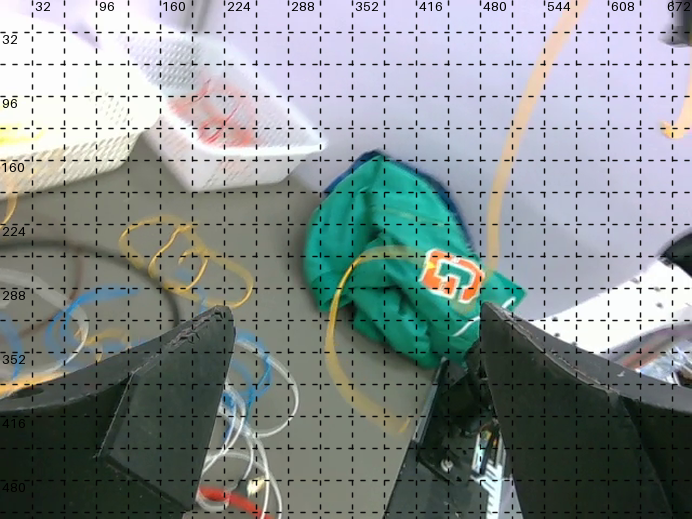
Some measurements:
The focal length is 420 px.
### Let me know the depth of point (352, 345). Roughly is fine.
57 centimeters.

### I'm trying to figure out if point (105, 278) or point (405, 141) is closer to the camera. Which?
Point (105, 278).

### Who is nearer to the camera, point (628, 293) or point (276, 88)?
Point (628, 293).

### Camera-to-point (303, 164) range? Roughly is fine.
85 centimeters.

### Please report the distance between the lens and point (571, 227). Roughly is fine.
69 centimeters.

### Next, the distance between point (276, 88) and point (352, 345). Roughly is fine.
52 centimeters.

